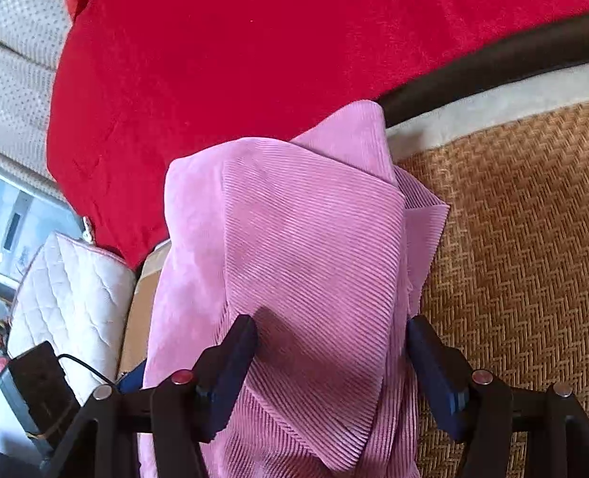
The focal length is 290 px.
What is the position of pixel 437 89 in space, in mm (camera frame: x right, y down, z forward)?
(111, -121, 191)

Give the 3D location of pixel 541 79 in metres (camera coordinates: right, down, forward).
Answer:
(0.175, -0.119, 0.130)

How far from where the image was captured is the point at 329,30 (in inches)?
8.11

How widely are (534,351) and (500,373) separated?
0.019 metres

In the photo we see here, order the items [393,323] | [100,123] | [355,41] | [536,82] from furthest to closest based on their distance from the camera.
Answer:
[100,123] → [355,41] → [536,82] → [393,323]

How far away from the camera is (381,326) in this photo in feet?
0.322

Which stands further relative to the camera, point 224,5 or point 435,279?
point 224,5

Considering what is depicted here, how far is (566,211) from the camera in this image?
97mm

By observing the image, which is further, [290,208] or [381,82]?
[381,82]

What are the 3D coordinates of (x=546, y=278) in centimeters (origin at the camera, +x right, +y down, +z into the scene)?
(11.5, 1.8, 9.6)

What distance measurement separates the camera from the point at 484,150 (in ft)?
0.481

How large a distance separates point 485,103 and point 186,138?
0.352 metres

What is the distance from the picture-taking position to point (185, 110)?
1.120 ft

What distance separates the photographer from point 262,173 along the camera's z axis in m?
0.161

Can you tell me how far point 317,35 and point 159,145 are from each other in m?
0.294

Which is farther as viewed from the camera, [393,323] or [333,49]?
[333,49]

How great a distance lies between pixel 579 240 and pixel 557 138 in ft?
0.222

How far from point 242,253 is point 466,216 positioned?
0.399ft

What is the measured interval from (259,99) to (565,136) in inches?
10.84

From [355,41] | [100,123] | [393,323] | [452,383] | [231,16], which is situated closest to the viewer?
[452,383]

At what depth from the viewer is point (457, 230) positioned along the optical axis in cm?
14.2

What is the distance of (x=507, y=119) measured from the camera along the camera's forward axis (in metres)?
0.142

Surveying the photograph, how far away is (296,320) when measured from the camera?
0.114 metres
